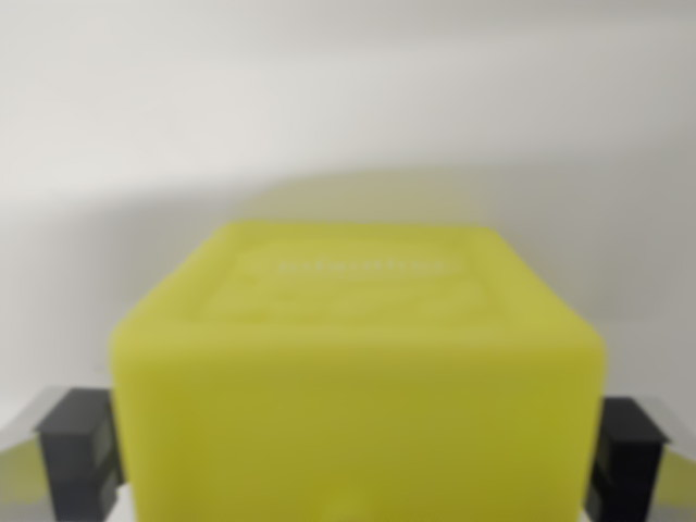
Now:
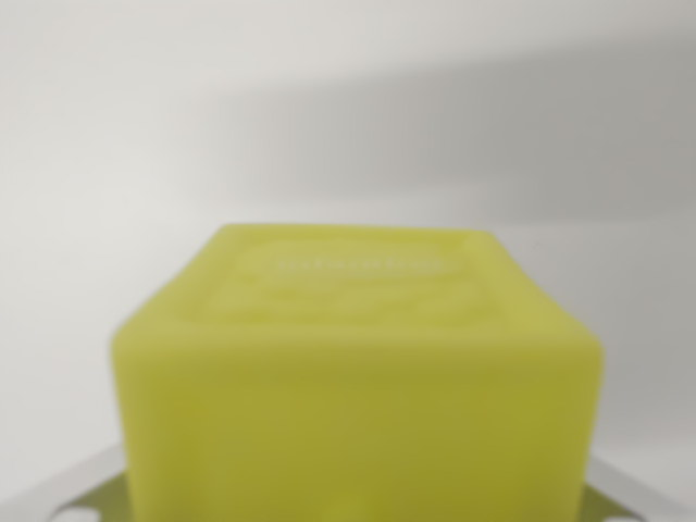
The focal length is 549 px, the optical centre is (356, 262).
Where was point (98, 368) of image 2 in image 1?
out of view
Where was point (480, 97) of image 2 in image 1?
[620, 93]
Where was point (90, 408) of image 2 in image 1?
out of view
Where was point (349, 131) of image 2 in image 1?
[339, 164]
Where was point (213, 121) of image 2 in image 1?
[49, 144]
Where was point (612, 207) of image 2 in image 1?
out of view
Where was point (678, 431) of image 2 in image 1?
out of view
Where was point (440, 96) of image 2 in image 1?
[535, 90]
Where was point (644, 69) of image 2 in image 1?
out of view
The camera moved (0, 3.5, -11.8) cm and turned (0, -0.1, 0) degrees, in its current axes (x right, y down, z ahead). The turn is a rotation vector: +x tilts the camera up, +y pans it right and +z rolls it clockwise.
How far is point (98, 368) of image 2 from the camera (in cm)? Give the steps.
In image 1: out of view, so can't triangulate
Estimated depth ≈ 25.8 cm
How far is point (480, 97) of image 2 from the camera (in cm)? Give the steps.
In image 1: (620, 93)
Lens distortion: small
With the camera's turn undone = (620, 93) rotated by (0, 0.1, 0) degrees = (621, 93)
Shift in x = 621 - 480 = 141 px
Pixels from centre = 621 - 356 = 265 px
Depth = (focal length · move right - pixels from centre · move ahead) / shift = (549 · 0 - 265 · (-11.8)) / 141 = (0 - (-3127)) / 141 = 3127 / 141 = 22.2 cm
